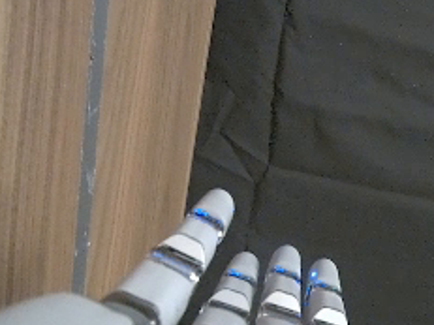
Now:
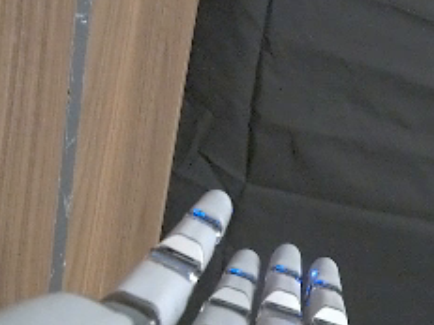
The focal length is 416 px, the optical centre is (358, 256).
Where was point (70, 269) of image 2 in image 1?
[95, 247]
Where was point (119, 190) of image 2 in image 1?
[142, 168]
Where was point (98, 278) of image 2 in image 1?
[123, 257]
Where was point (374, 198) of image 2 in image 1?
[400, 180]
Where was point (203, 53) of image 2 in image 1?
[225, 29]
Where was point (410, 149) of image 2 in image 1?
out of view
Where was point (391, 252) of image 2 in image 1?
[417, 237]
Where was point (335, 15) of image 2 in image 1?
out of view
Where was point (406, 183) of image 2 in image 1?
out of view
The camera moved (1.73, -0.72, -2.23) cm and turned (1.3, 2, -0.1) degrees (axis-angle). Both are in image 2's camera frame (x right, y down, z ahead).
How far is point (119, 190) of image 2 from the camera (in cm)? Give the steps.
Match in image 1: (142, 168)
Lens distortion: small, but non-square pixels can throw off triangulation
Estimated depth ~ 38.4 cm
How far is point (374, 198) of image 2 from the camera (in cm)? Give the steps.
Match in image 1: (400, 180)
Lens distortion: small, but non-square pixels can throw off triangulation
Estimated depth ~ 71.2 cm
